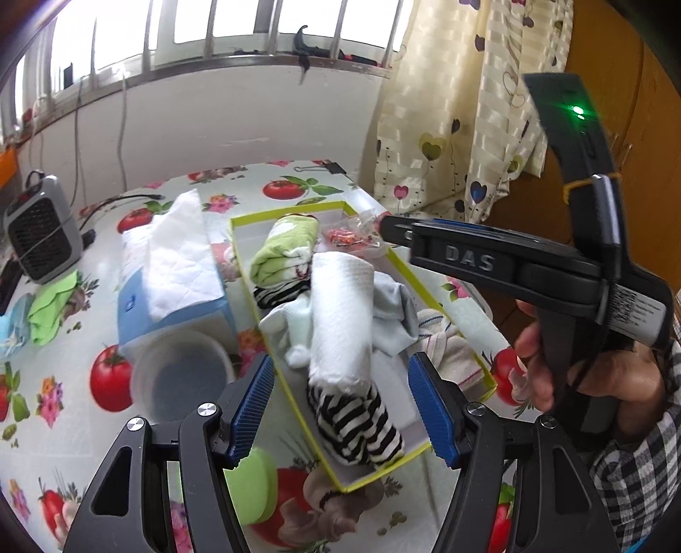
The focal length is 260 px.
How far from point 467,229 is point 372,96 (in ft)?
2.023

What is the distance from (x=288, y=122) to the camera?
507mm

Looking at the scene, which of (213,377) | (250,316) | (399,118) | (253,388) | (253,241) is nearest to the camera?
(253,388)

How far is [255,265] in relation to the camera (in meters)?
0.203

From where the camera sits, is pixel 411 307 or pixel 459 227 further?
pixel 411 307

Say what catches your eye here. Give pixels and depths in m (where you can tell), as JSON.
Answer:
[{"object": "black-and-white striped roll", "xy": [362, 426], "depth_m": 0.141}, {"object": "yellow-rimmed tray", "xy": [426, 294], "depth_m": 0.240}, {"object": "rolled white towel", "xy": [343, 323], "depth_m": 0.159}, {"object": "checked sleeve", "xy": [639, 472]}]

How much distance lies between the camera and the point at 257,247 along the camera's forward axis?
28.4 centimetres

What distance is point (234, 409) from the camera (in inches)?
2.90

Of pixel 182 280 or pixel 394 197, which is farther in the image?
pixel 394 197

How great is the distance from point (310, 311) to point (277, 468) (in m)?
0.117

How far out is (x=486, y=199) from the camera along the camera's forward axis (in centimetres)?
48.6

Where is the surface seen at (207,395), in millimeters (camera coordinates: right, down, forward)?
(-72, 59, 123)

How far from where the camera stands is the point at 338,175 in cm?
45.2

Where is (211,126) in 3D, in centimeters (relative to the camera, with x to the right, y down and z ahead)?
(-27.6, -35.3, 43.8)

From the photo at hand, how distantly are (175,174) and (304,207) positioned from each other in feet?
1.360

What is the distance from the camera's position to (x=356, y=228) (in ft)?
0.953

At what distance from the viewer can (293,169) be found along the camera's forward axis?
17.49 inches

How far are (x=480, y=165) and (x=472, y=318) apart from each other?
0.367 metres
